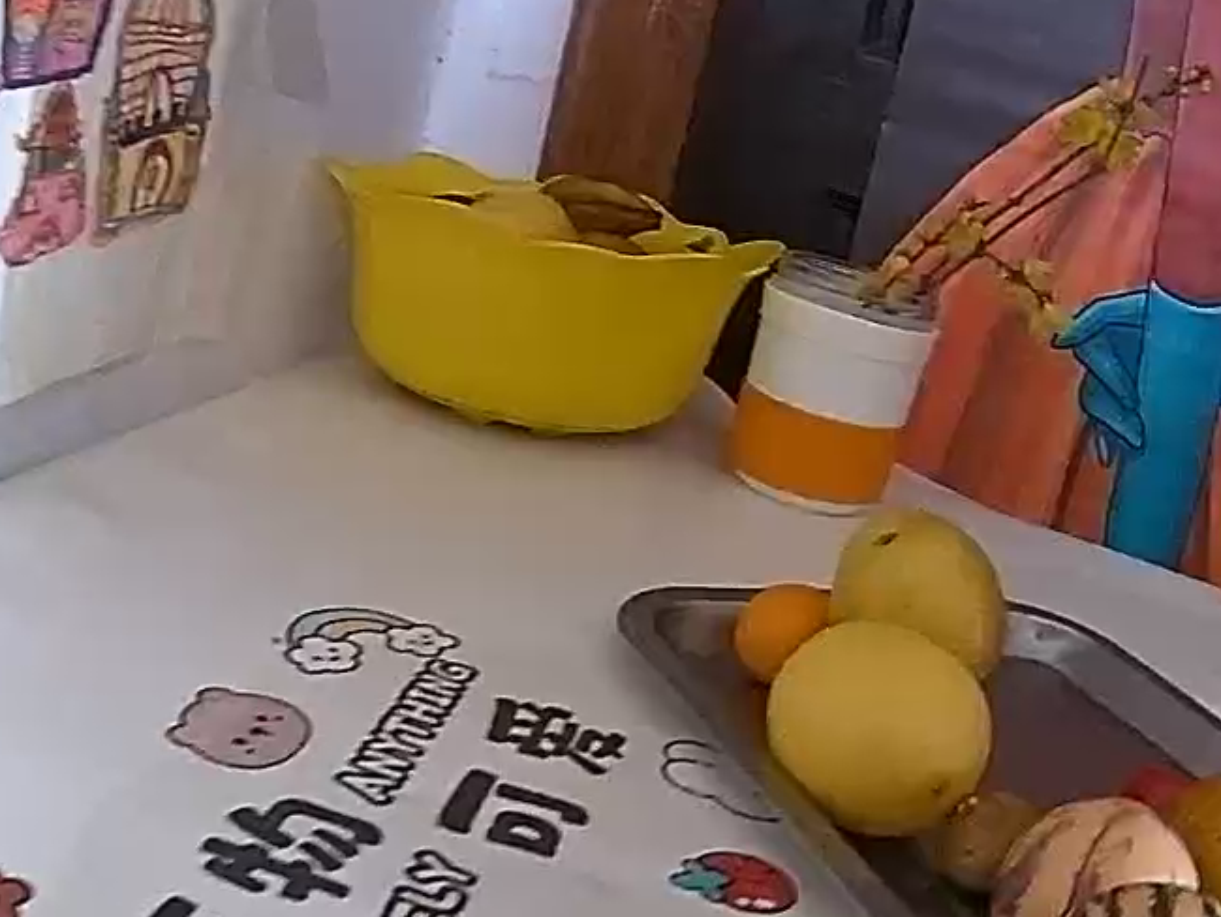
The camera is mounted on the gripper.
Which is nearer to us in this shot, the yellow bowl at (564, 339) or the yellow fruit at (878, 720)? The yellow fruit.
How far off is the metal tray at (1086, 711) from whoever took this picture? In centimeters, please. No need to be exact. 46 cm.
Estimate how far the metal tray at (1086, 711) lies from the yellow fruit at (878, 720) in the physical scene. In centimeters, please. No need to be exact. 16 cm.
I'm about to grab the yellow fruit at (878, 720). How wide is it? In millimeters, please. 56 mm.
